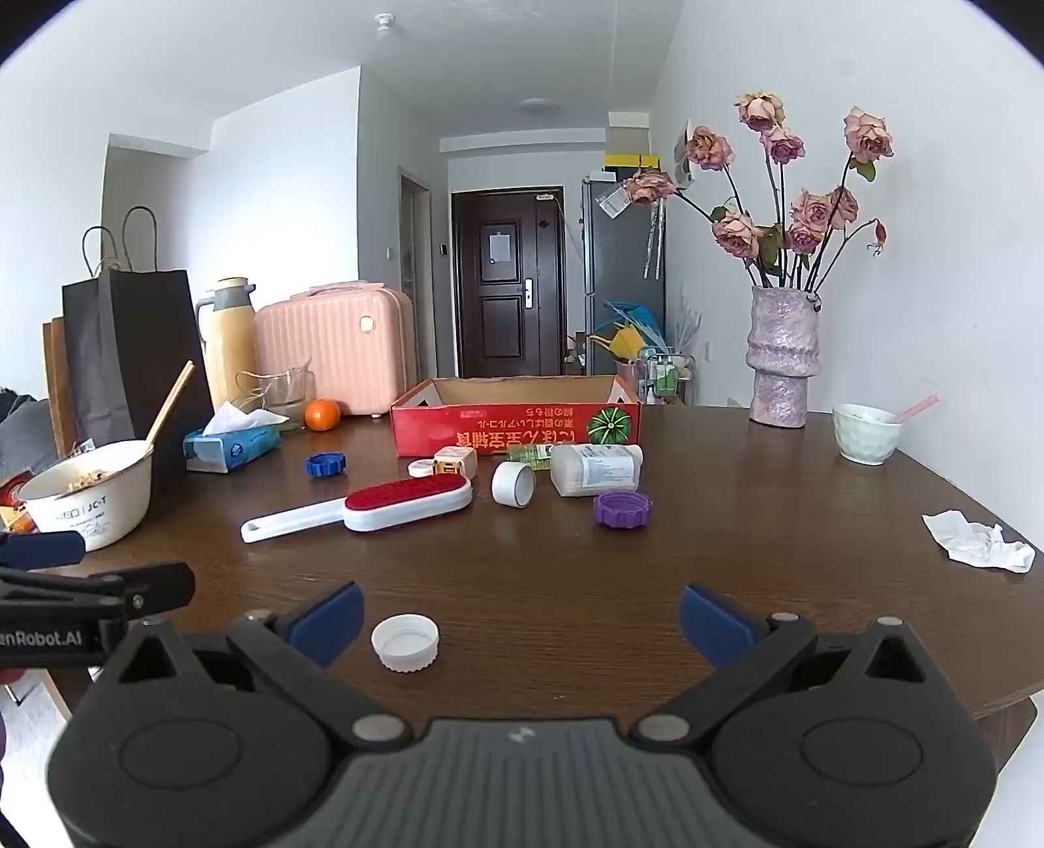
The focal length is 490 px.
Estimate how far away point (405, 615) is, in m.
0.301
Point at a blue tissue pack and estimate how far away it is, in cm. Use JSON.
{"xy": [222, 451], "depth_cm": 59.9}
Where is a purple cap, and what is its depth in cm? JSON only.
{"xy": [625, 511], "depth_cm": 42.9}
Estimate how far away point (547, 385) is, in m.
0.831
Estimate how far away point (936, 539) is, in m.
0.368
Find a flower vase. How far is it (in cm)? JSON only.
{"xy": [784, 319], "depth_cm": 69.2}
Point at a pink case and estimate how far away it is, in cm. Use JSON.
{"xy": [353, 331], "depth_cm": 80.6}
